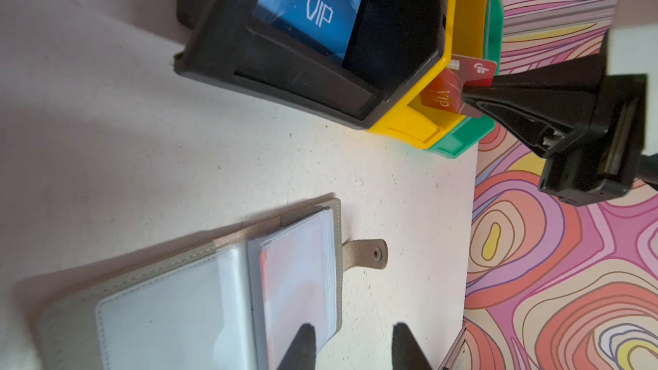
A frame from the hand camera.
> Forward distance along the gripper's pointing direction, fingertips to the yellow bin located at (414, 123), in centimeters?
16.5 cm.
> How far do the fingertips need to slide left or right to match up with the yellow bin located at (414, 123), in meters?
Right 0.053 m.
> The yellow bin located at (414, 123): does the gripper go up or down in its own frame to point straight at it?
Up.
